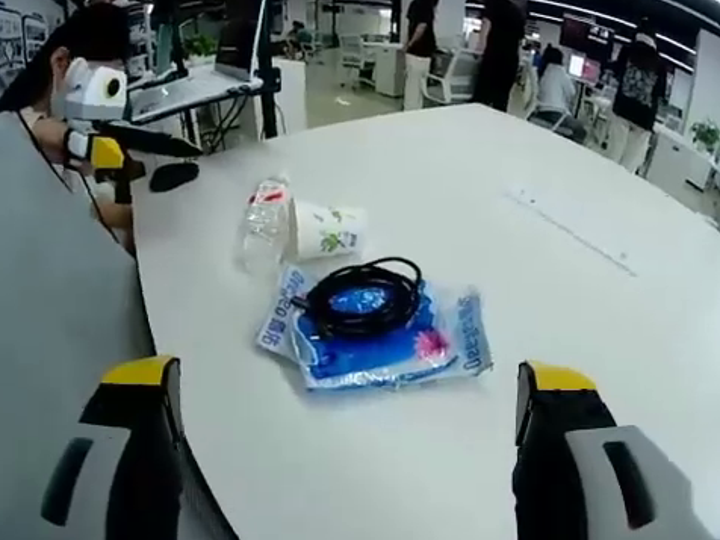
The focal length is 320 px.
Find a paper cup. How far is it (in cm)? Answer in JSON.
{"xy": [324, 230], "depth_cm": 34.2}
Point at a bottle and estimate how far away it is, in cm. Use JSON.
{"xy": [263, 233], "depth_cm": 34.6}
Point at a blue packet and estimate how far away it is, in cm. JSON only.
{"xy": [442, 344], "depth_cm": 26.2}
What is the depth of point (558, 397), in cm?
7.1
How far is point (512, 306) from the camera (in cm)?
31.6
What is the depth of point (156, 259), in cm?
36.8
